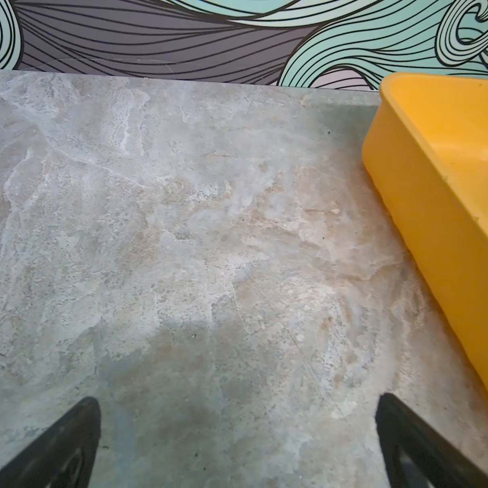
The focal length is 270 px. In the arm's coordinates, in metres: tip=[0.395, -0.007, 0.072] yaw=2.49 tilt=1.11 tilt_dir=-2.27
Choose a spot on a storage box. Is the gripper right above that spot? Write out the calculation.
Storage box: pixel (443, 254)
Spot straight below the gripper: (226, 426)
Error right in the picture ≈ 0.143 m
Error up in the picture ≈ 0.091 m
Picture right, in the arm's axes = (cos(yaw), sin(yaw)) = (cos(2.49), sin(2.49)) = (-0.795, 0.606)
Picture up, in the arm's axes = (-sin(yaw), cos(yaw)) = (-0.606, -0.795)
Move = error right * picture right + error up * picture up = 0.143 * (-0.795, 0.606) + 0.091 * (-0.606, -0.795) = (-0.169, 0.014) m
New position = tip + move = (0.395, -0.007) + (-0.169, 0.014) = (0.226, 0.007) m
Length of the move = sqrt((-0.169)^2 + 0.014^2) = 0.170 m
Lined up (within 0.02 m)? 0.170 >= 0.02, so no
